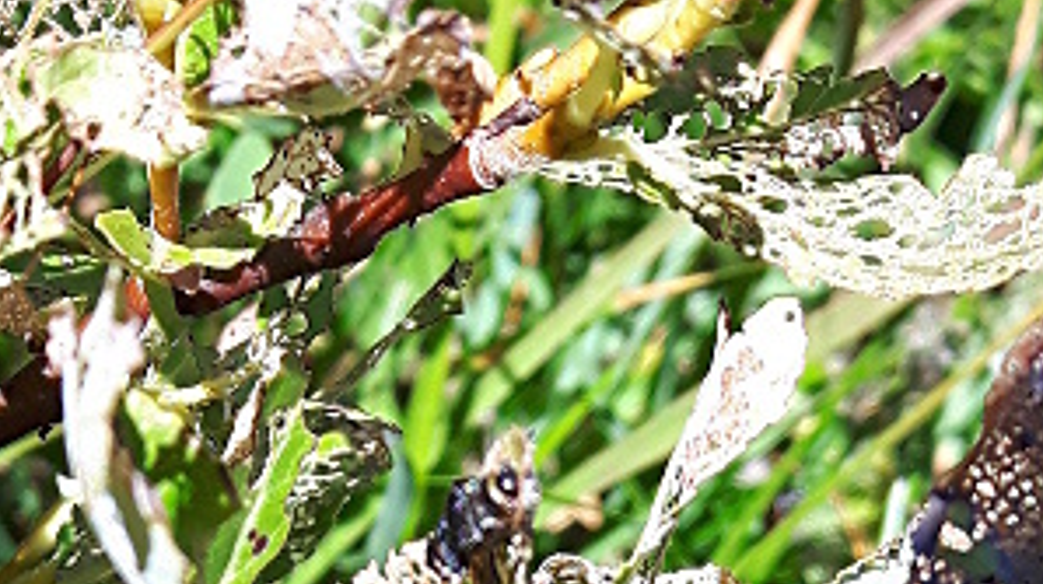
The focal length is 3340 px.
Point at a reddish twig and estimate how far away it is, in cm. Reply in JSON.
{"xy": [355, 222], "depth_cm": 17.2}
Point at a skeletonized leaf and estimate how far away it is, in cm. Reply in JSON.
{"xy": [897, 204], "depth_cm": 16.1}
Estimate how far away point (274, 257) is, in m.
0.177
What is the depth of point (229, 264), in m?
0.174
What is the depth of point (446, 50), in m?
0.154
